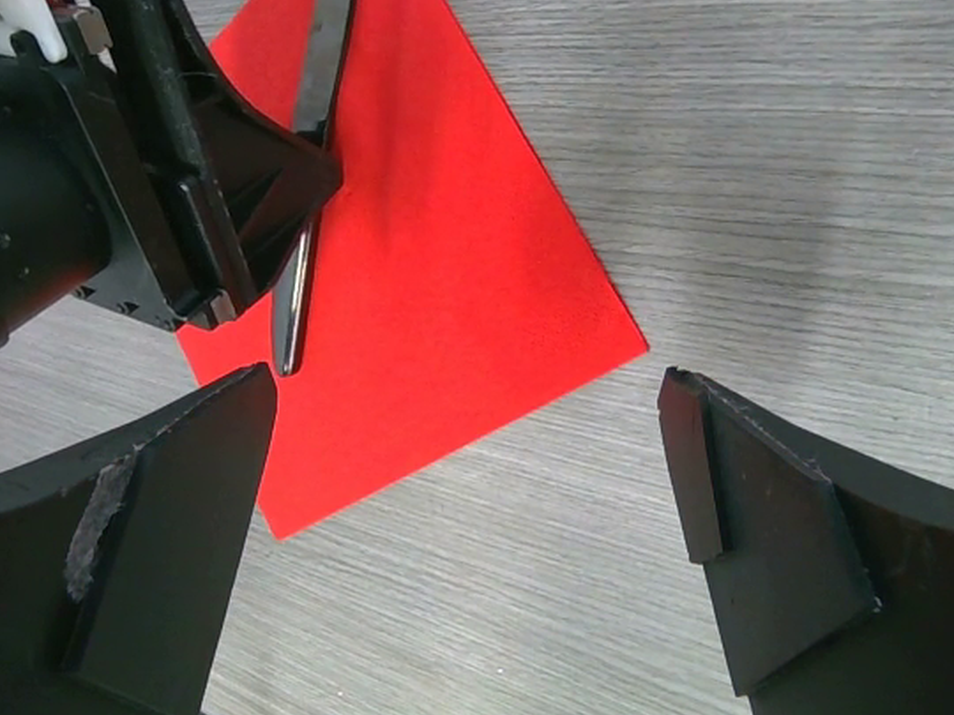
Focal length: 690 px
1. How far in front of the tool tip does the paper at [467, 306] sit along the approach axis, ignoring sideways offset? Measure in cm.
Close to 8.4 cm.
